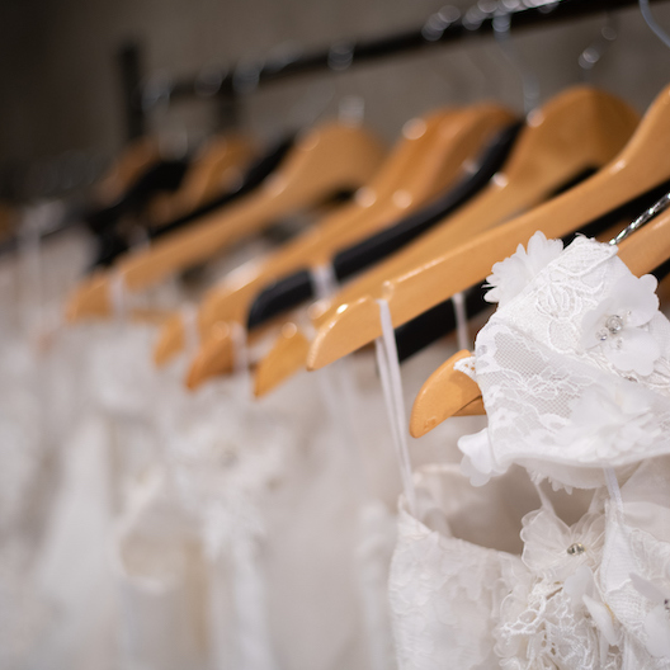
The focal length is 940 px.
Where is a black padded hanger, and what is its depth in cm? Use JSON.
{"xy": [386, 236], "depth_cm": 60.2}
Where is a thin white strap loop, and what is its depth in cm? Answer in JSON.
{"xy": [395, 402], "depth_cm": 50.4}
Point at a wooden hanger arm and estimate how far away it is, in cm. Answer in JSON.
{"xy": [562, 215], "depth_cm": 49.4}
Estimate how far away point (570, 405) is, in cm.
42.0
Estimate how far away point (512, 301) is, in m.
0.438
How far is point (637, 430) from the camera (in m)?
0.405
